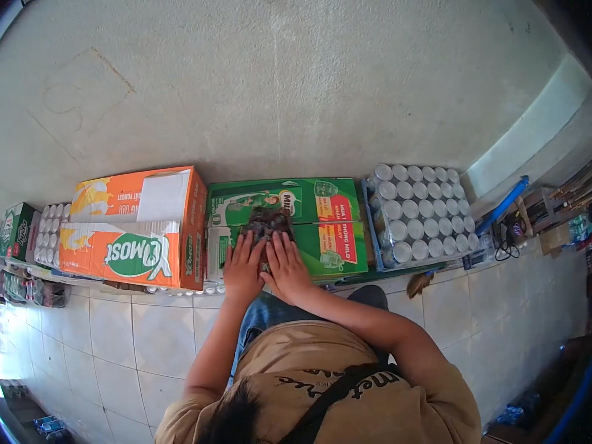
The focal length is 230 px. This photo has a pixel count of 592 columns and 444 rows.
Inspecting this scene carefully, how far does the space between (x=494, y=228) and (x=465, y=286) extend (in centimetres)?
55.3

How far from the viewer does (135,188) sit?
438 mm

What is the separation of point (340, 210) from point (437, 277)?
35.77 inches

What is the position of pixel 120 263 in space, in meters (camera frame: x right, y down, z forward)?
(-0.373, 0.088, 0.370)

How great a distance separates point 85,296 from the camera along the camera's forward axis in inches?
35.47

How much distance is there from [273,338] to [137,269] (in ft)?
1.02

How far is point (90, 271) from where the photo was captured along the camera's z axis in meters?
0.36

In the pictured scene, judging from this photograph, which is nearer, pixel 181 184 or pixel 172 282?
pixel 172 282

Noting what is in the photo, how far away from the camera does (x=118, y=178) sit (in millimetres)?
434

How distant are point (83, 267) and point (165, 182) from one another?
0.31 m

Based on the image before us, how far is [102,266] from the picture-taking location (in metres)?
0.36

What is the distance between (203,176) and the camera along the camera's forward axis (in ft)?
1.74

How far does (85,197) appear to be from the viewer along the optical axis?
0.42 meters

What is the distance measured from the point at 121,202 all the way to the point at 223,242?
11.18 inches

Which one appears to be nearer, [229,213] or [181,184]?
[181,184]

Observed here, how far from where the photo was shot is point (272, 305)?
0.53 meters

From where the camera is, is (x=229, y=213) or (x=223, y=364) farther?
(x=229, y=213)

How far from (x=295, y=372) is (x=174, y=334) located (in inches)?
37.53

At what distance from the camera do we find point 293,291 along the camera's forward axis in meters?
0.46

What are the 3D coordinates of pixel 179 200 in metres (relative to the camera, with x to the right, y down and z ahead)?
(-0.242, -0.046, 0.426)

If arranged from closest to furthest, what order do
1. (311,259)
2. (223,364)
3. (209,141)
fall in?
1. (223,364)
2. (209,141)
3. (311,259)

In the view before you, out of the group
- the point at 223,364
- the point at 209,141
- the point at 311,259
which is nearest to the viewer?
the point at 223,364

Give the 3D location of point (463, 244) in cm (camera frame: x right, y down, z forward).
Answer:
(46.4, 5.8, 49.7)
